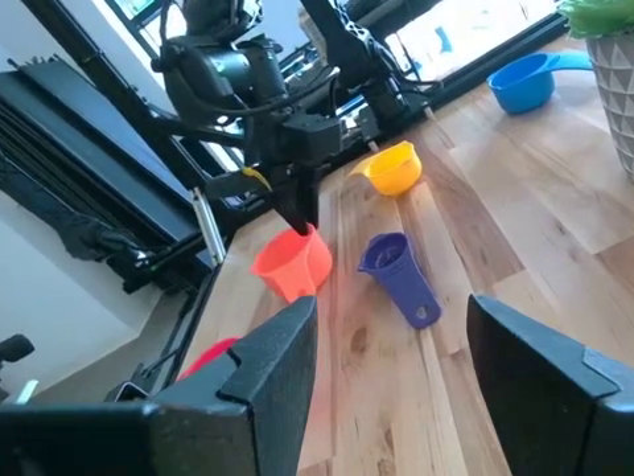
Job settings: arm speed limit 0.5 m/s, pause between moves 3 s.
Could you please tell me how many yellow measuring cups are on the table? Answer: Just one.
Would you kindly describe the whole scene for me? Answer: Several colourful plastic measuring cups are spread over a wooden tabletop, with a patterned pot holding something green at the right edge. Another black robot arm reaches in from the top, and the dark gripper fingers of the camera's own arm are at the bottom. The view is tilted, with a pale wall and dark equipment on the left.
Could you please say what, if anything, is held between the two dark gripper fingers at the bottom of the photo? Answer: Nothing; they are open and empty.
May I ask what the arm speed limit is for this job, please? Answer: The arm speed limit is 0.5 m/s.
What's the distance from my viewpoint to the yellow cup at column 392, row 168, in mm? No need to be exact. Format: JSON Answer: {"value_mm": 573}
